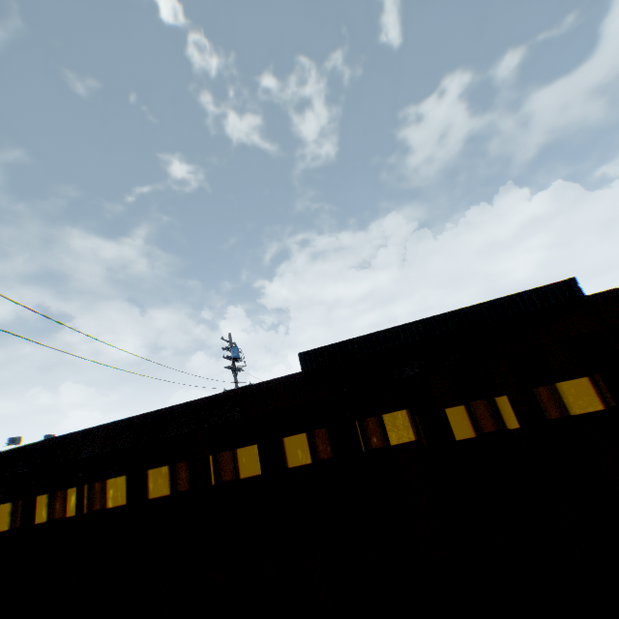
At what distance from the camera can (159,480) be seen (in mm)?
1890

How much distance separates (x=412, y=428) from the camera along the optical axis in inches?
65.1

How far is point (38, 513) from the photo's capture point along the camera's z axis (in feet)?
6.59

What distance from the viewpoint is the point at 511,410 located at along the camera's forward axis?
5.16ft

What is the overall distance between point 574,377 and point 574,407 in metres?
0.15

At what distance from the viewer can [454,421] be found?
5.31 feet

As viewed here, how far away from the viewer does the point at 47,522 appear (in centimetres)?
198

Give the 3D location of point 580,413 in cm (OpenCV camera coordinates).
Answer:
(132, 51, 150)

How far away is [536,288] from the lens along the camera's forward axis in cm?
1316

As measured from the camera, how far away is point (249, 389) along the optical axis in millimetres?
1913

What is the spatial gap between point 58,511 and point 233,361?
63.2 feet

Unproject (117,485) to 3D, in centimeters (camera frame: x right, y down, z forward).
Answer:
(-120, 110, 194)

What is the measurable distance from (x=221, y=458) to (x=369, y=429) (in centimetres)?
90

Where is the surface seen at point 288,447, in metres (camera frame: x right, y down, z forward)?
(-0.12, 0.79, 1.77)

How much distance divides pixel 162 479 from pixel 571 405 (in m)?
2.28
